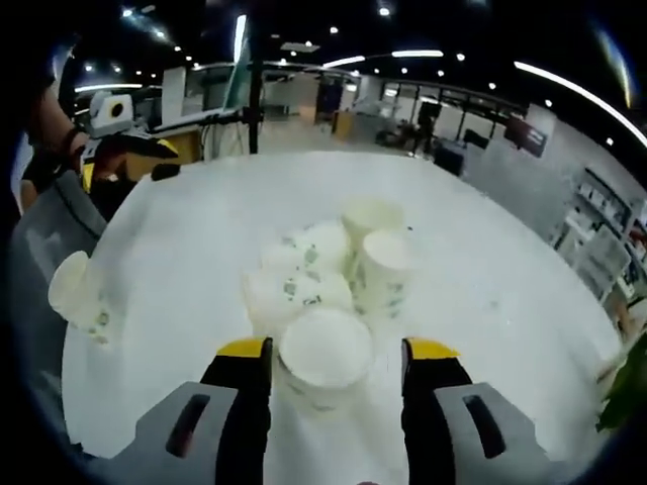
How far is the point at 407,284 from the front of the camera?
17.8 cm

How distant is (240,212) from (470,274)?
401 mm

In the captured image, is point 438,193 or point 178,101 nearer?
point 438,193

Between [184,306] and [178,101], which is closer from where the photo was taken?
[184,306]

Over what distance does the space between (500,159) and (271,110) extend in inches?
242.95

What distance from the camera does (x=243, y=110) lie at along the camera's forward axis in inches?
23.60

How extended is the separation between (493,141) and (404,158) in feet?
1.464

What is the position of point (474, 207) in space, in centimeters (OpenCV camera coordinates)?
(43.8, -11.9, 55.8)

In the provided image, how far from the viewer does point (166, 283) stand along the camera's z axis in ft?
0.658

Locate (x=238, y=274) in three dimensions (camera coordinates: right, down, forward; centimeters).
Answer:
(-11.4, 3.4, 23.6)

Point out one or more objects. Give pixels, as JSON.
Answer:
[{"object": "lone cup", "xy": [81, 298]}]

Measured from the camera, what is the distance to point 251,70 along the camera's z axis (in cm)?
51.0

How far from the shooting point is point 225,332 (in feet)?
0.574

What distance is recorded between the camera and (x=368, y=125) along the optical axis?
4.568m

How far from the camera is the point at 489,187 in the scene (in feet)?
2.305

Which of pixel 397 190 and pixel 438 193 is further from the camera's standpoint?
pixel 438 193

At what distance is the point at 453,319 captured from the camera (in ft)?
0.729

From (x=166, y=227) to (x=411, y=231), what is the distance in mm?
434
